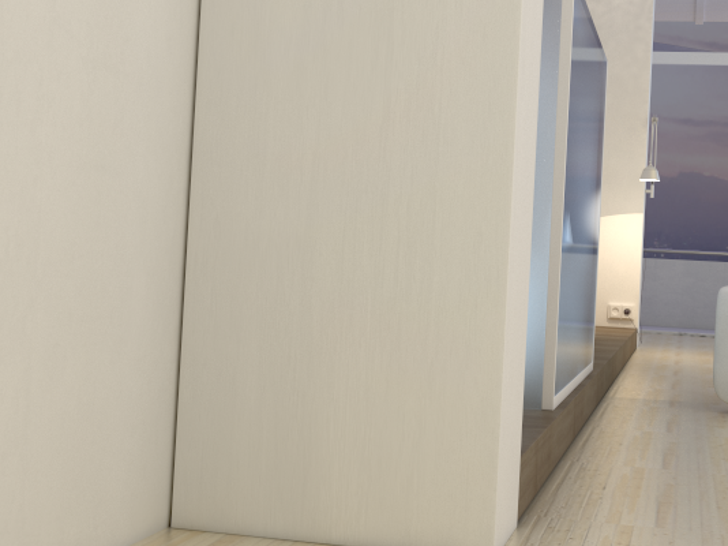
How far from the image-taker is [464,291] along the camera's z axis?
252cm

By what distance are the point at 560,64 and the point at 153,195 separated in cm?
172

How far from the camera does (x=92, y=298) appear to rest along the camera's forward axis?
230 centimetres

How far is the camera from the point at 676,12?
43.0 ft

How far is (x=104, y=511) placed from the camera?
7.89 ft

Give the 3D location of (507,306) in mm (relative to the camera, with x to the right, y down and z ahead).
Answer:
(300, 70, 2514)

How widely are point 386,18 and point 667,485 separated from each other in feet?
5.58

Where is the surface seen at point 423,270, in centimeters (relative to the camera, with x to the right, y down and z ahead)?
(13, 0, 255)

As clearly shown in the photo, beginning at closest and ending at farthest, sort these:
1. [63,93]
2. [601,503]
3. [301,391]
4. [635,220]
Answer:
[63,93] → [301,391] → [601,503] → [635,220]

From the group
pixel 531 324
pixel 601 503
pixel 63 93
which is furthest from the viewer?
pixel 531 324

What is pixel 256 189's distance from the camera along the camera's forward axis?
264 cm

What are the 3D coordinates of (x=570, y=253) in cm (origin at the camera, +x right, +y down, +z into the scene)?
(71, -7, 412)

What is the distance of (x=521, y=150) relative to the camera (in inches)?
102

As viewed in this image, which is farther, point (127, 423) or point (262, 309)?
point (262, 309)

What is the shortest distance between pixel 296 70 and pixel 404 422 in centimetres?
79

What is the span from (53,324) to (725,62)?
35.6ft

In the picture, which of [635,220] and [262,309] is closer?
[262,309]

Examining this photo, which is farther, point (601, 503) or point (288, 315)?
point (601, 503)

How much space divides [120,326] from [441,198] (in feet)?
2.31

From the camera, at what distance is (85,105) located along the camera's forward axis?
7.31ft

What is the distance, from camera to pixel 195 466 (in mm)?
2679

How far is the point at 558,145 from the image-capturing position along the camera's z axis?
149 inches

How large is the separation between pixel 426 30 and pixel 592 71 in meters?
2.22
